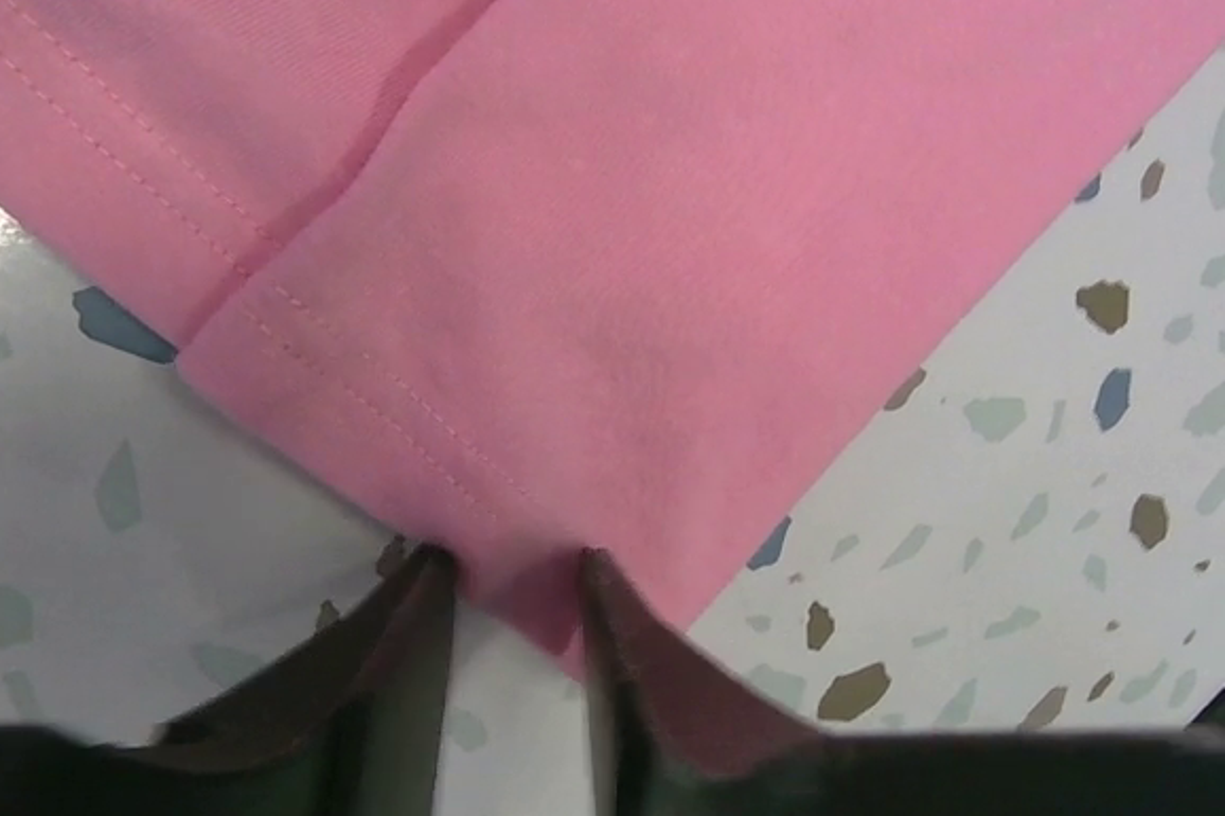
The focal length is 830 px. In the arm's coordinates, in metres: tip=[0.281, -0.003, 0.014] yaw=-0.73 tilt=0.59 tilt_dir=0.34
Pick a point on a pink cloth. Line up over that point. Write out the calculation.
Pink cloth: pixel (558, 227)
Going straight down, the gripper lands at: (514, 559)
Offset right in the picture ≈ 0.008 m
Offset up in the picture ≈ 0.058 m
Picture right, in the arm's axes = (cos(yaw), sin(yaw)) = (cos(-0.73), sin(-0.73)) = (0.745, -0.667)
Picture up, in the arm's axes = (-sin(yaw), cos(yaw)) = (0.667, 0.745)
Move = offset right * picture right + offset up * picture up = 0.008 * (0.745, -0.667) + 0.058 * (0.667, 0.745) = (0.045, 0.038) m
Goal = tip + move = (0.281, -0.003) + (0.045, 0.038) = (0.326, 0.035) m
Distance to move = sqrt(0.045^2 + 0.038^2) = 0.059 m
Lined up to begin with (within 0.02 m)? 0.059 >= 0.02, so no
